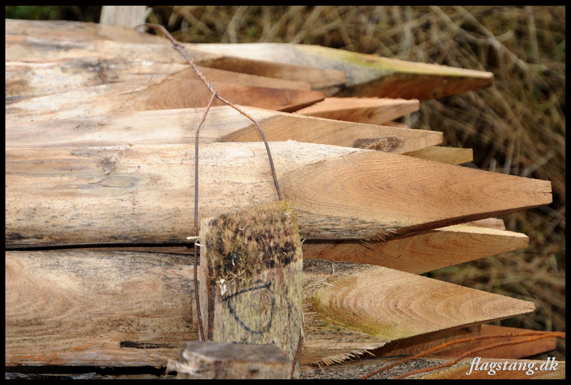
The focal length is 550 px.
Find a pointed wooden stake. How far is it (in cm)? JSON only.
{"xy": [237, 185], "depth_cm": 39.8}
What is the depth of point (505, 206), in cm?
42.7
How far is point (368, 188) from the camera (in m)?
0.409
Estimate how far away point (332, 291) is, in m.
0.407
